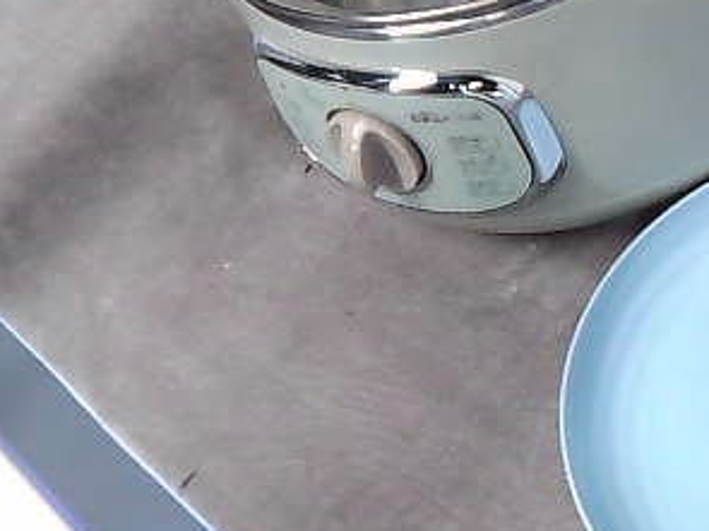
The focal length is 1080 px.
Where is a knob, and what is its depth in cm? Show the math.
Location: (378, 154)
Endpoints: (333, 138), (424, 174)
Apparent span = sqrt((424 - 333)^2 + (174 - 138)^2) = 98 px
Real span ≈ 3.5 cm
Depth = focal length * real span / apparent span = 1080 * 3.5 / 98 = 38.6 cm
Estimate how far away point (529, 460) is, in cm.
40.6
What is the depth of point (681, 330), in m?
0.40
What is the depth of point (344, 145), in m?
0.39
